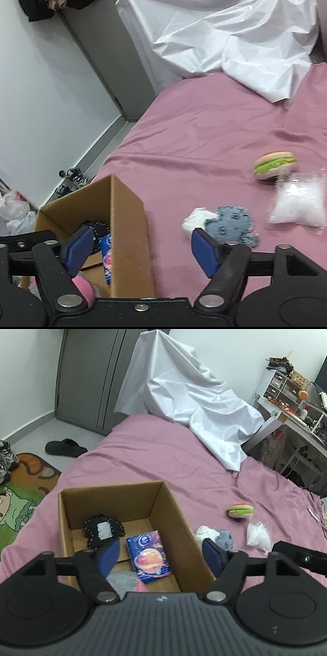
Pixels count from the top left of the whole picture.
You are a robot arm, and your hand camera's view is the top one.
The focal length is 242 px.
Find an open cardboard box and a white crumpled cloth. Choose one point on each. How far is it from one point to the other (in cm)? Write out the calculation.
Open cardboard box: at (128, 219), depth ≈ 29.5 cm
White crumpled cloth: at (198, 219), depth ≈ 28.9 cm
Gap across the image ≈ 8.6 cm
Depth gap = 29.5 − 28.9 = 0.6 cm
Distance = √(gap across the image² + depth gap²) = √(8.6² + 0.6²) = 8.6 cm
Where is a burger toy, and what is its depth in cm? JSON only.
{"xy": [275, 164], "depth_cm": 26.3}
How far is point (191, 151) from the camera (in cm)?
42.7
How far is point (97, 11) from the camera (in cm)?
115.2
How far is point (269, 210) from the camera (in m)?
0.27
